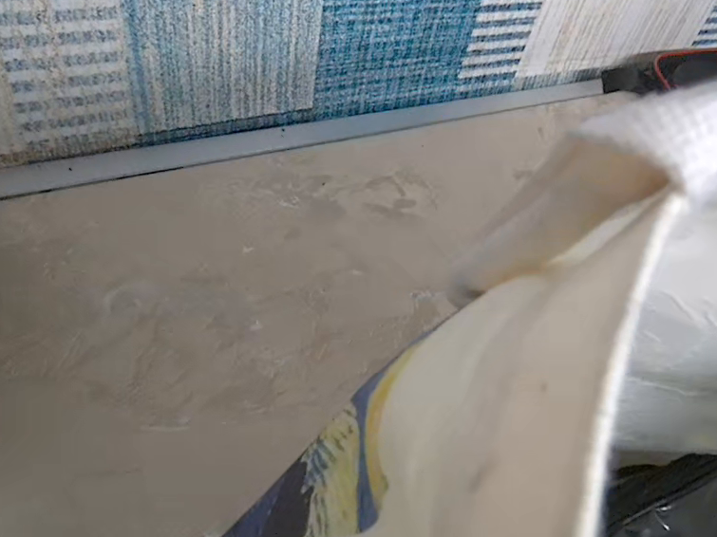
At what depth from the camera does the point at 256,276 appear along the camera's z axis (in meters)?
0.423

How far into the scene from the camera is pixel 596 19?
23.35 inches

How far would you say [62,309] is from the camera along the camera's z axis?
0.390 m

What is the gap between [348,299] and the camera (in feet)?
1.392

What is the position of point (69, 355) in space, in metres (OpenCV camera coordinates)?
(-0.147, 0.045, 0.376)

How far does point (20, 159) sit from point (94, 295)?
0.105m

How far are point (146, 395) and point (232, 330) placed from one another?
0.057 m

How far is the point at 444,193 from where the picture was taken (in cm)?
49.2

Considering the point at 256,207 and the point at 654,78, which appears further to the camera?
the point at 654,78

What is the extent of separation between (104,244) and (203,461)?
14.2 cm

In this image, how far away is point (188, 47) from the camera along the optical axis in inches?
17.95

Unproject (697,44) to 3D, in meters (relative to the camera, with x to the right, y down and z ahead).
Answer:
(0.391, -0.243, 0.689)

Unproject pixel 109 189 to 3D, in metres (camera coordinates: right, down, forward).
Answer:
(-0.147, -0.044, 0.442)

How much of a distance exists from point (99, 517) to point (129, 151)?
8.95 inches

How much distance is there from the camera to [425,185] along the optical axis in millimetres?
492

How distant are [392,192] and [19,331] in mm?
242

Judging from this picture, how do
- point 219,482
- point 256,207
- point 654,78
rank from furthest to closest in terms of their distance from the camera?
1. point 654,78
2. point 256,207
3. point 219,482

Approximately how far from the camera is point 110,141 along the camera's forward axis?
48.2cm

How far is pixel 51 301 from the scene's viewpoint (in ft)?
1.287

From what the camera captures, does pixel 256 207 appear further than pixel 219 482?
Yes

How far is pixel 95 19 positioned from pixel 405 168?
0.209 metres

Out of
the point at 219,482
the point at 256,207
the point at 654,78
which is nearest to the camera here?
the point at 219,482
